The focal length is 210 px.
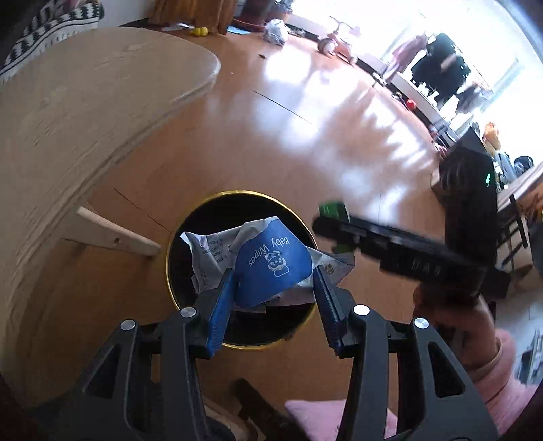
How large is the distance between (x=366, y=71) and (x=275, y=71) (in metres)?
2.034

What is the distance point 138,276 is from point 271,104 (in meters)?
0.942

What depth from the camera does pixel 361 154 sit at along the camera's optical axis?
1.057 metres

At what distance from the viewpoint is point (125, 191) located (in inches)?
20.08

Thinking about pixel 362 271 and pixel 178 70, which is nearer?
pixel 178 70

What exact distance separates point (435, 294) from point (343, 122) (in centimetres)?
123.9

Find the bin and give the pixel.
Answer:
(190,227)

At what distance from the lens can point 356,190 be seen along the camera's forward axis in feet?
2.956

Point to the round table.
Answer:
(84, 112)

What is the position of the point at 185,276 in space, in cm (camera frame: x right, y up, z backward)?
(-13.0, -8.5, -28.7)

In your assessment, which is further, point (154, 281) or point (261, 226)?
point (154, 281)

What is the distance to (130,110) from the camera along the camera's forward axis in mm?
115

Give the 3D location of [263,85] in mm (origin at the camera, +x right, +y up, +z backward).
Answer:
(-47, 765, -1008)

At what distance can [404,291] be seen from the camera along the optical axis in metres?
0.762

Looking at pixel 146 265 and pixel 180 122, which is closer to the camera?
pixel 146 265

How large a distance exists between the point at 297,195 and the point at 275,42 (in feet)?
5.692

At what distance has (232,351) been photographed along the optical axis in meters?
0.466

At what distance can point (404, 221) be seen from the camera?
0.965m

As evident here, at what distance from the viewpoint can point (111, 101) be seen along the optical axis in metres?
0.112
